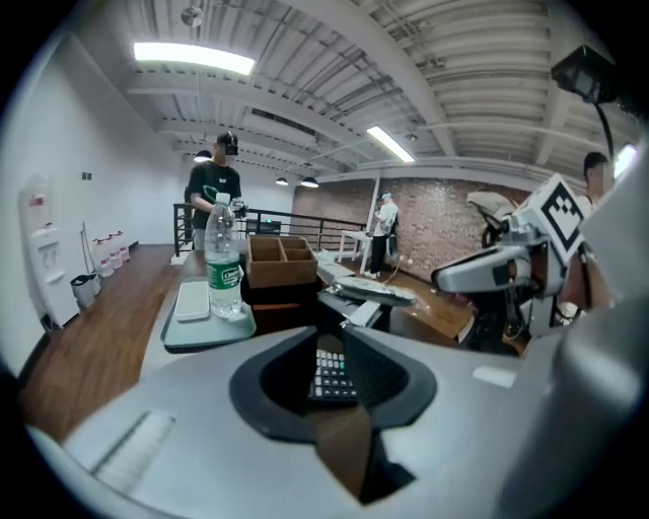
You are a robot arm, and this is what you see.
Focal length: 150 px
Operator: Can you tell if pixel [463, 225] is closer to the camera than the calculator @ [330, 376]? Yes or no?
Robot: no
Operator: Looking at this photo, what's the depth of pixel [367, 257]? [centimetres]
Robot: roughly 322.1 centimetres
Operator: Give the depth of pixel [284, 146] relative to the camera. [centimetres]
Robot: roughly 364.4 centimetres
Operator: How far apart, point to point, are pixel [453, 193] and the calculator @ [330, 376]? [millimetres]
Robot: roughly 3707 millimetres
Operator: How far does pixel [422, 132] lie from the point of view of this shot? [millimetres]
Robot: roughly 2070 millimetres
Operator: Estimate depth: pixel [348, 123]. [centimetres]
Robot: roughly 245.8 centimetres
